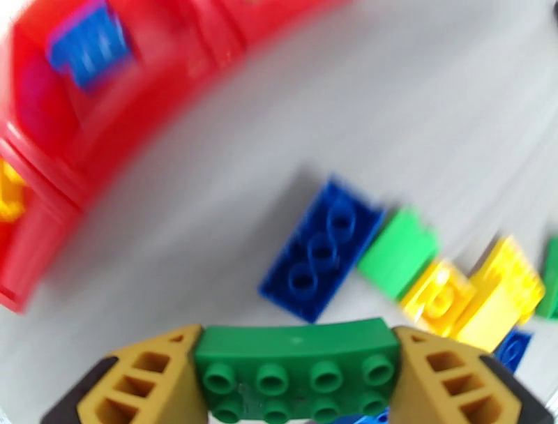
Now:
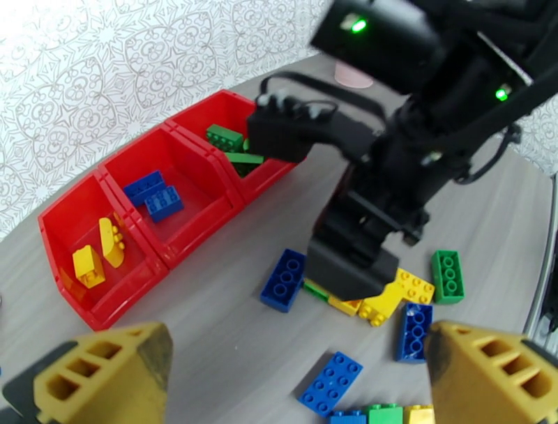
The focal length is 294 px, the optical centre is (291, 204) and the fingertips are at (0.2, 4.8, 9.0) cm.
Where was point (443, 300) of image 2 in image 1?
[552, 320]
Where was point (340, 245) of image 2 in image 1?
out of view
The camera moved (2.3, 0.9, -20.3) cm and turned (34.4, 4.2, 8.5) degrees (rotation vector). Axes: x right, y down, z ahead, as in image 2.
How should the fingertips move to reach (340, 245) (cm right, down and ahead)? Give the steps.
Match in image 1: out of view, so can't triangulate
Depth by eye: about 17.5 cm
Right of the camera = (x - centre x) * depth / focal length = (340 - 291) * 17.5 / 294 = 2.9 cm
Down from the camera = (y - centre y) * depth / focal length = (245 - 204) * 17.5 / 294 = 2.4 cm
From the fingertips = (right, down, depth) - fingertips = (2.9, 2.4, 17.5) - (0.2, 4.8, 9.0) = (2.7, -2.4, 8.5) cm
Between the fingers? no
